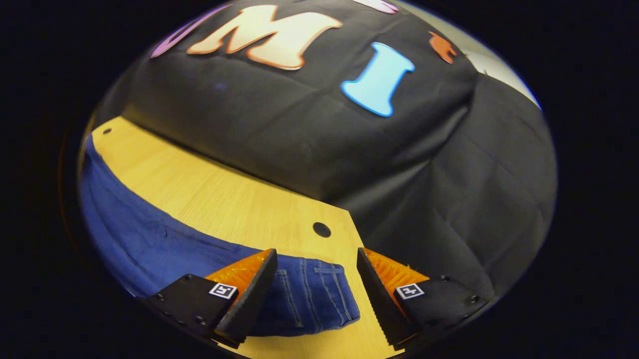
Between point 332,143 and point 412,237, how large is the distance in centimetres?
58.7

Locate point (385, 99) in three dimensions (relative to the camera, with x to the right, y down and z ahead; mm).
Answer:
(183, -270, 370)

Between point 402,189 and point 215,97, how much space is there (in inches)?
29.65

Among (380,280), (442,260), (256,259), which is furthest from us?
(442,260)

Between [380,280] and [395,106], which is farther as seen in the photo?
[395,106]

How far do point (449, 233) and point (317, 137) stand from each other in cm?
66.5

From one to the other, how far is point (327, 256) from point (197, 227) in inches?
11.38

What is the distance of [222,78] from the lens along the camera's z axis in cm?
24.0

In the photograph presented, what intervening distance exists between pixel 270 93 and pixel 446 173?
2.461 feet

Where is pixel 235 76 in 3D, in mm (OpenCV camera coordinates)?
(-194, -280, 248)

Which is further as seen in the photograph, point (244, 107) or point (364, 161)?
point (364, 161)

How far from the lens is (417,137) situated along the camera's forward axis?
47.9 centimetres

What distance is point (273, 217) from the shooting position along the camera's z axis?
0.374 metres

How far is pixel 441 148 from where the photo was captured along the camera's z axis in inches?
21.92

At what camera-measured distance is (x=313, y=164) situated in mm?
448

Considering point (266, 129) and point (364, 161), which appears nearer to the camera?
point (266, 129)

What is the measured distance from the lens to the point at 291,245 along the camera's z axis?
322 mm

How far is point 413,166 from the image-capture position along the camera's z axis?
1.868ft

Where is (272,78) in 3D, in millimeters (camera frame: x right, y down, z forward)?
(-108, -272, 278)

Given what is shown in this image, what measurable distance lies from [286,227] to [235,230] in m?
0.128

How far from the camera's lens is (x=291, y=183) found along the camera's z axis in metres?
0.481

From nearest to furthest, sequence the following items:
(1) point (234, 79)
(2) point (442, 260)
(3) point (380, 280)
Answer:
(3) point (380, 280) → (1) point (234, 79) → (2) point (442, 260)

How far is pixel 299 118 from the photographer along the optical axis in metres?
0.354
